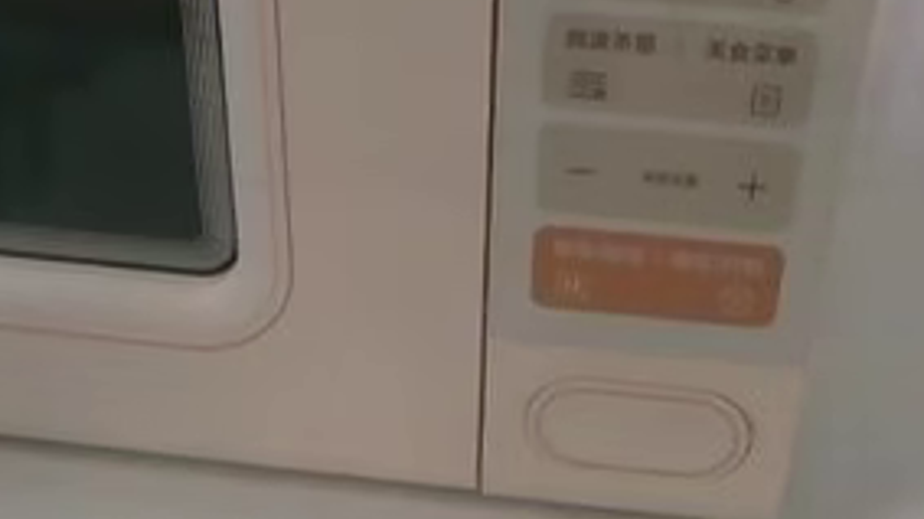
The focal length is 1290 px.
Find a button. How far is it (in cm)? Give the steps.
Pixel: (608, 425)
Endpoints: (529, 419), (753, 440)
Size in pixels = sqrt((753 - 529)^2 + (440 - 419)^2) = 225 px
True size: about 5.7 cm
Distance = focal length * true size / size in pixels = 1290 * 5.7 / 225 = 32.7 cm
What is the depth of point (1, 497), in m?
0.357
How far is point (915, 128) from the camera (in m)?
0.647
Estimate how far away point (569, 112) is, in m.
0.286
